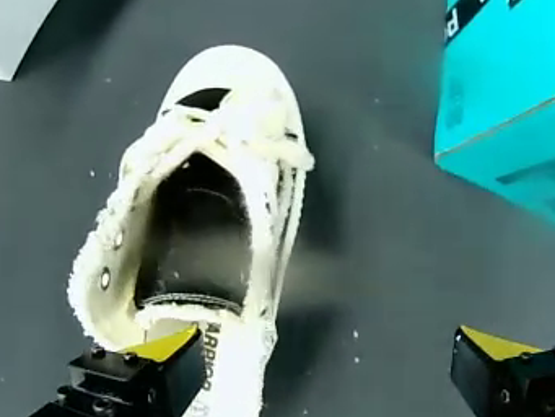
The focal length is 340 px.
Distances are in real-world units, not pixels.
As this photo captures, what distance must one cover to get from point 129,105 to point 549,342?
436 mm

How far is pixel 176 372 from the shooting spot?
0.301 ft

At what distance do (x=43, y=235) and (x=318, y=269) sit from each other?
0.657 feet

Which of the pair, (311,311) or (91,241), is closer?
(91,241)

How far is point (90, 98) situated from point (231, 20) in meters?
0.128

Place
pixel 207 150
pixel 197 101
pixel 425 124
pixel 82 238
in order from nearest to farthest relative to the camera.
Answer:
pixel 207 150 < pixel 197 101 < pixel 82 238 < pixel 425 124

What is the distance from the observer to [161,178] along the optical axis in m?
0.145

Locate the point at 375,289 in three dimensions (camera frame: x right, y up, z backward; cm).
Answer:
(6.8, -5.7, -23.2)

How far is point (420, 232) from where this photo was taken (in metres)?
0.244

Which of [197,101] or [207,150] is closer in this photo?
[207,150]

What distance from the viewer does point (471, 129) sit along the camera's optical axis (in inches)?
8.18

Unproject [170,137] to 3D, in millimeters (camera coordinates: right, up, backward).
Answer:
(-48, 31, -146)

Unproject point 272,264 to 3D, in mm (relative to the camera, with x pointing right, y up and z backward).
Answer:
(-2, -21, -131)

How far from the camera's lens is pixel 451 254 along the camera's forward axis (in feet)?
0.805

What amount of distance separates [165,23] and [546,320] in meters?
0.444

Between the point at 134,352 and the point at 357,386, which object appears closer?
the point at 134,352

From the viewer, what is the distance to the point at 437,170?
25.5 centimetres

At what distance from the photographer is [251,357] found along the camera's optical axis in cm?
12.7

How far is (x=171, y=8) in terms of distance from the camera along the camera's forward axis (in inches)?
9.72

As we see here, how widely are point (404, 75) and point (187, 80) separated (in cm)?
18.2

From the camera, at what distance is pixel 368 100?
256mm

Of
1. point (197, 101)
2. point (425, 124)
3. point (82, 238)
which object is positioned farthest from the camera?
point (425, 124)

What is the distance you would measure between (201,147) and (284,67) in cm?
13.4
